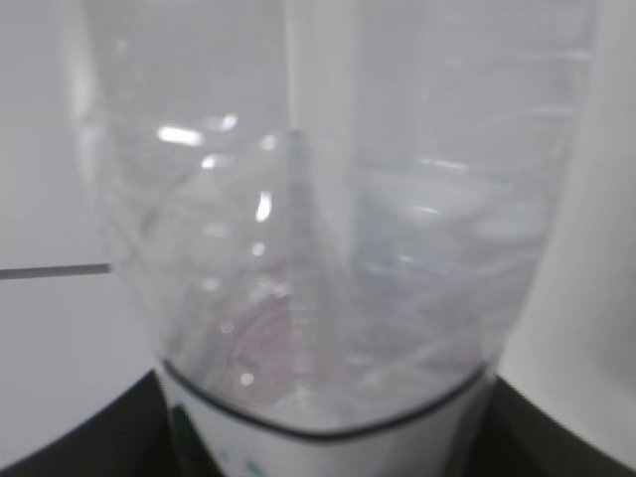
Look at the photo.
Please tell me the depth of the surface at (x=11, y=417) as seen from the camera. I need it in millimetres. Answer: 375 millimetres
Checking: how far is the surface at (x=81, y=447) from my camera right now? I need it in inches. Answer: 2.7 inches
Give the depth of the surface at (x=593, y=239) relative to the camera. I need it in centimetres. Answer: 24.1 centimetres
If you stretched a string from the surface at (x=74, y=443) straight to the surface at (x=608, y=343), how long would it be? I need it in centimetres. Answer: 24.1 centimetres
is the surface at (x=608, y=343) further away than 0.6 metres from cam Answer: nope
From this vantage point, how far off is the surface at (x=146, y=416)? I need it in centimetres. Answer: 8.1 centimetres
